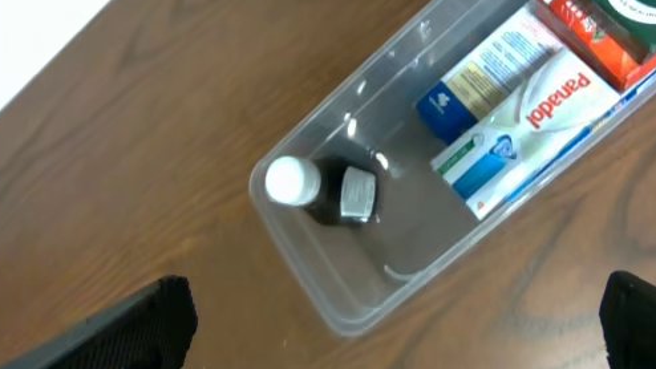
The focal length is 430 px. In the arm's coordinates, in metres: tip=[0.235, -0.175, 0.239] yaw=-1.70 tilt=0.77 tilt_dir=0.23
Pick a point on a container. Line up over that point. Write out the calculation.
Container: pixel (361, 268)
Going straight down, the gripper lands at: (491, 270)
Error right in the picture ≈ -0.106 m
Error up in the picture ≈ -0.001 m
Picture right, in the arm's axes = (cos(yaw), sin(yaw)) = (cos(-1.70), sin(-1.70)) = (-0.129, -0.992)
Picture up, in the arm's axes = (-sin(yaw), cos(yaw)) = (0.992, -0.129)
Move = error right · picture right + error up · picture up = -0.106 · (-0.129, -0.992) + (-0.001) · (0.992, -0.129) = (0.013, 0.105) m
Target = tip + move = (0.235, -0.175) + (0.013, 0.105) = (0.248, -0.070) m
Distance to move = √(0.013² + 0.105²) = 0.106 m
Lined up to begin with (within 0.02 m)? 0.106 ≥ 0.02, so no
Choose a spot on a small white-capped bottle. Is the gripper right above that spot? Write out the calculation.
Small white-capped bottle: pixel (323, 185)
Going straight down, the gripper lands at: (491, 270)
Error right in the picture ≈ -0.099 m
Error up in the picture ≈ 0.056 m
Picture right, in the arm's axes = (cos(yaw), sin(yaw)) = (cos(-1.70), sin(-1.70)) = (-0.129, -0.992)
Picture up, in the arm's axes = (-sin(yaw), cos(yaw)) = (0.992, -0.129)
Move = error right · picture right + error up · picture up = -0.099 · (-0.129, -0.992) + 0.056 · (0.992, -0.129) = (0.068, 0.091) m
Target = tip + move = (0.235, -0.175) + (0.068, 0.091) = (0.303, -0.084) m
Distance to move = √(0.068² + 0.091²) = 0.114 m
Lined up (within 0.02 m)? 0.114 ≥ 0.02, so no
